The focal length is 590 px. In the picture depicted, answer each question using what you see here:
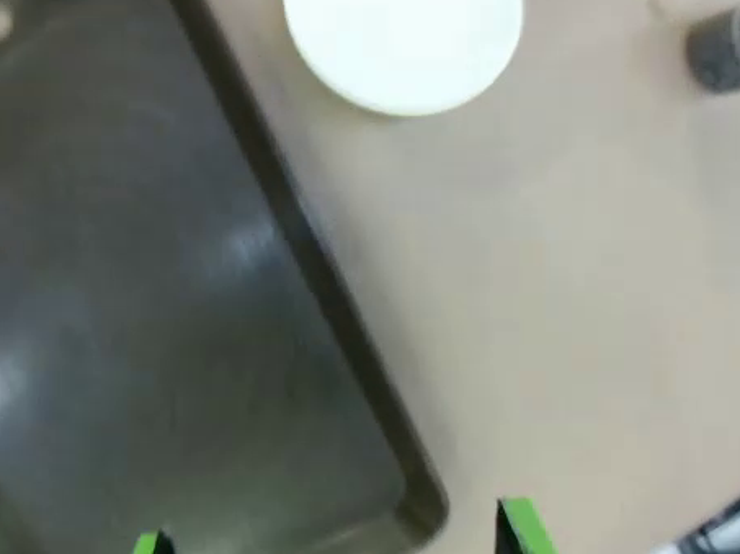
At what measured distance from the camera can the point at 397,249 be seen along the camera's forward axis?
336mm

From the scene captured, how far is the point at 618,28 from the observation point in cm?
34.6

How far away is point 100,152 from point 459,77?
0.182 m

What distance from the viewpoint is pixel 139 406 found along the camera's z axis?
1.004 ft

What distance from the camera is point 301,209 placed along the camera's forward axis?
313mm

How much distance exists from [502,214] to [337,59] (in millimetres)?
144

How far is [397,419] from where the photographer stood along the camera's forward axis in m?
0.342

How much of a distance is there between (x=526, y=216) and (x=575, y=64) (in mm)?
103

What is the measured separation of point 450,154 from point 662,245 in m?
0.173

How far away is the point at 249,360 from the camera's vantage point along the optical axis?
318 millimetres

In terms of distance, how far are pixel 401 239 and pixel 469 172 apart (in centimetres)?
5.6

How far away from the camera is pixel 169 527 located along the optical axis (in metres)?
0.324

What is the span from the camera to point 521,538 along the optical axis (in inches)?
4.33

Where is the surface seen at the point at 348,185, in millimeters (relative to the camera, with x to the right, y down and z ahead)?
(-11, -50, 322)

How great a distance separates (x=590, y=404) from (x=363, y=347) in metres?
0.177

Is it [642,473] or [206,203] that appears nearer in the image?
[206,203]

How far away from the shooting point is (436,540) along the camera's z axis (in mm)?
382

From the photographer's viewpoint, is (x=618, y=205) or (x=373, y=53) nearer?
(x=373, y=53)

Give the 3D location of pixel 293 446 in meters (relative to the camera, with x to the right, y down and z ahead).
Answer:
(-0.044, 0.099, 0.333)

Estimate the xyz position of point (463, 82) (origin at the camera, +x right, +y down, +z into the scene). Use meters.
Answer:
(0.045, -0.091, 0.267)
